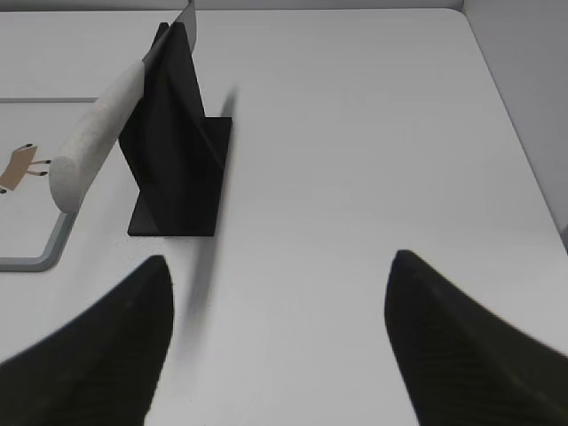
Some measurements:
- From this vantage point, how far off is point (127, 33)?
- Estimated at 59.7 cm.
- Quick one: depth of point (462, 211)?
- 40.2 cm from the camera.
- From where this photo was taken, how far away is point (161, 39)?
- Estimated at 36.7 cm.
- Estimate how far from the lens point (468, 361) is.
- Roughly 7.5 cm from the viewpoint.
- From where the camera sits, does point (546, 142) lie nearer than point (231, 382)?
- no
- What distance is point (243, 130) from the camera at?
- Looks like 47.8 cm.
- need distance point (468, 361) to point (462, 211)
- About 35.3 cm.
